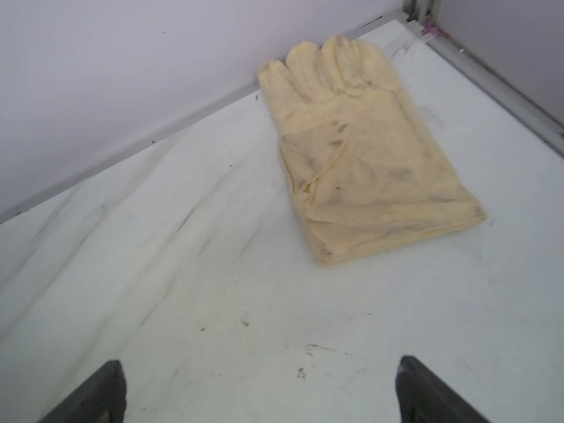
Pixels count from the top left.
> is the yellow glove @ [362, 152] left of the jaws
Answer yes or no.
No.
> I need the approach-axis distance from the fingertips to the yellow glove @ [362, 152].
Approximately 19.9 cm.
